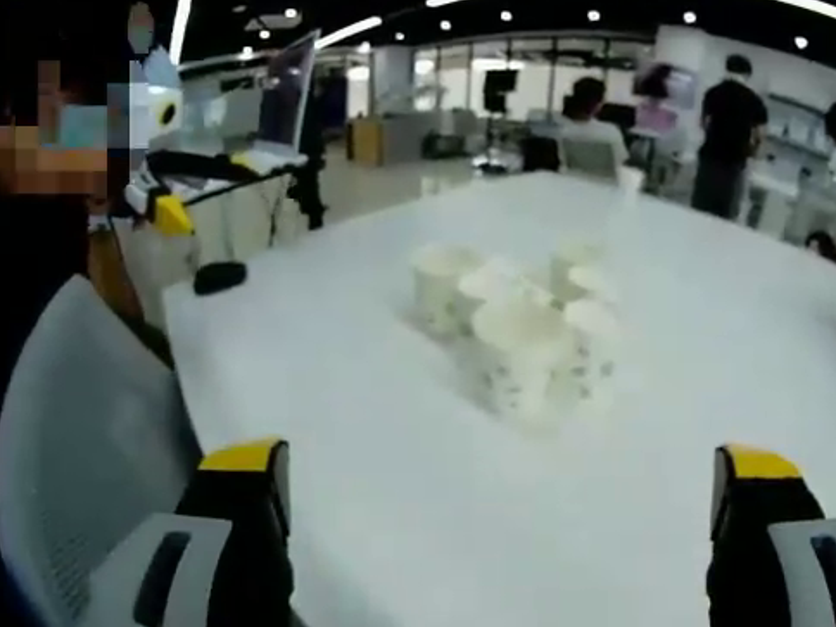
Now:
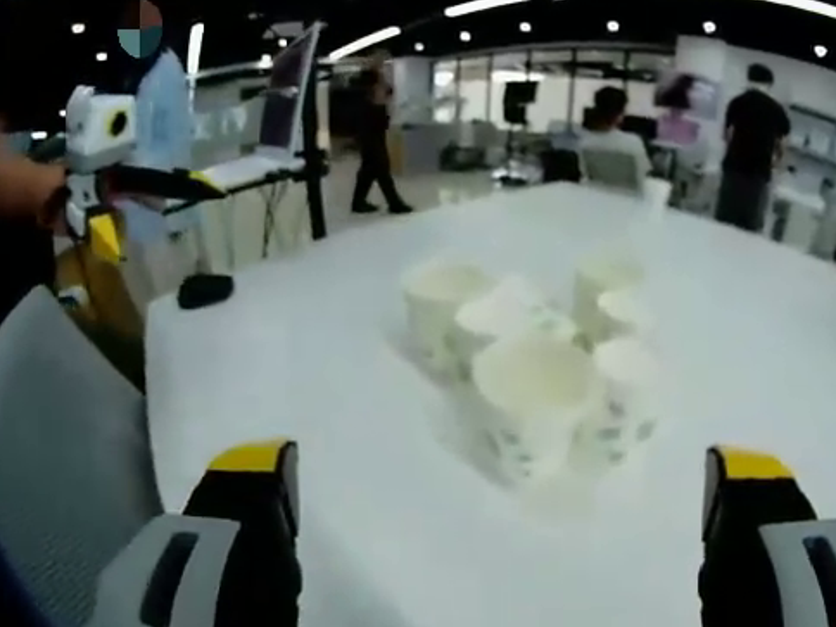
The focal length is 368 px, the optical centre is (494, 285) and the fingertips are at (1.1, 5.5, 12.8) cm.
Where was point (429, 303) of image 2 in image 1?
[432, 277]
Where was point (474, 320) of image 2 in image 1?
[471, 287]
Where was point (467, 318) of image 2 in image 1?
[466, 286]
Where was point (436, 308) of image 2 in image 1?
[438, 282]
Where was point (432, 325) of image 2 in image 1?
[435, 296]
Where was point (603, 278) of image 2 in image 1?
[575, 256]
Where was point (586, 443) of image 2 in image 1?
[560, 382]
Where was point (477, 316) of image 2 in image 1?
[474, 285]
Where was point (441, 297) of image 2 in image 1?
[442, 273]
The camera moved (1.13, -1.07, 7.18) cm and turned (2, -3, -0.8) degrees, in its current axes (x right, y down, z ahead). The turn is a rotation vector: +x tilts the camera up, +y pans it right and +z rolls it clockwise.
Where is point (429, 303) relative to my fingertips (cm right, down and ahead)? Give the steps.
Match in image 1: (432, 277)
Lens distortion: small
With the camera's turn undone = (432, 277) rotated by (-2, 3, 0.8) degrees = (452, 289)
Shift in x = 452 − 429 = 23 px
Pixels from centre = 452 − 494 = -42 px
Depth = (focal length × move right − pixels from centre × move ahead) / shift = (368 × 1.13 − (-42) × 7.18) / 23 = (415.84 − (-301.56)) / 23 = 717.4 / 23 = 31.2 cm
Right of the camera = (x − centre x) × depth / focal length = (429 − 494) × 31.2 / 368 = -5.5 cm
Down from the camera = (y − centre y) × depth / focal length = (303 − 285) × 31.2 / 368 = 1.5 cm
Offset = (right, down, depth) − fingertips = (-5.5, 1.5, 31.2) − (1.1, 5.5, 12.8) = (-6.6, -4.0, 18.4) cm
Between the fingers? no
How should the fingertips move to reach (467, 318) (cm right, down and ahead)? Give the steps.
Match in image 1: (466, 286)
Lens distortion: small
With the camera's turn undone = (466, 286) rotated by (-2, 3, 0.8) degrees = (485, 299)
Shift in y = 299 − 318 = -19 px
Pixels from centre = 299 − 285 = 14 px
Depth = (focal length × move down − pixels from centre × move ahead) / shift = (368 × (-1.07) − 14 × 7.18) / (-19) = (-393.76 − 100.52) / (-19) = -494.28 / (-19) = 26.0 cm
Right of the camera = (x − centre x) × depth / focal length = (467 − 494) × 26.0 / 368 = -1.9 cm
Down from the camera = (y − centre y) × depth / focal length = (318 − 285) × 26.0 / 368 = 2.3 cm
Offset = (right, down, depth) − fingertips = (-1.9, 2.3, 26.0) − (1.1, 5.5, 12.8) = (-3.0, -3.2, 13.2) cm
Between the fingers? no
